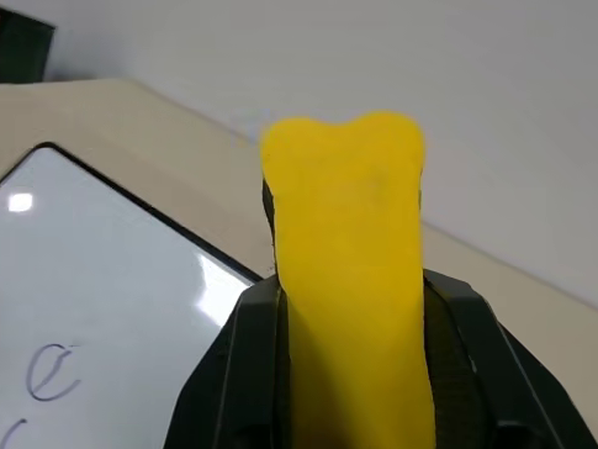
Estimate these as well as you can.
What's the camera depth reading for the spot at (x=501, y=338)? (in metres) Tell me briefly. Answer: 0.070 meters.
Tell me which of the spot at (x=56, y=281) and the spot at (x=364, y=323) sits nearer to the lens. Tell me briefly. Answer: It's the spot at (x=364, y=323).
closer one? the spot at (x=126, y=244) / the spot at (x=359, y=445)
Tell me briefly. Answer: The spot at (x=359, y=445) is the nearer one.
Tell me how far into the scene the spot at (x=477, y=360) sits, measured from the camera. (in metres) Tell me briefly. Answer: Around 0.066 meters.
